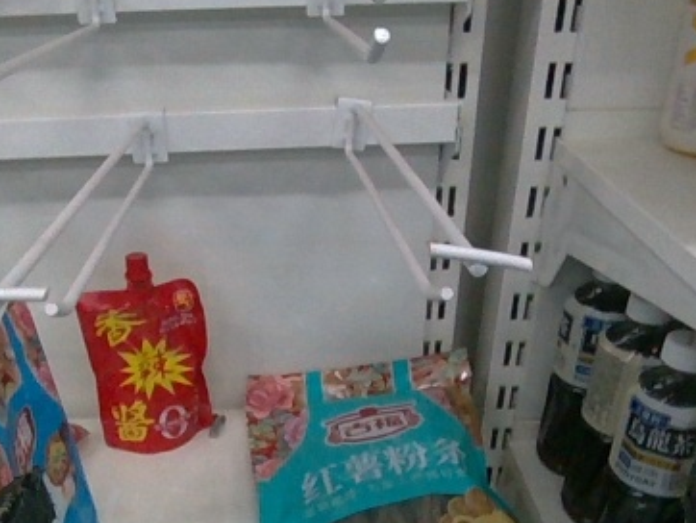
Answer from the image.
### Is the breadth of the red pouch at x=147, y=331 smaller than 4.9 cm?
no

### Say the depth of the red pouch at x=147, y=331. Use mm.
~610 mm

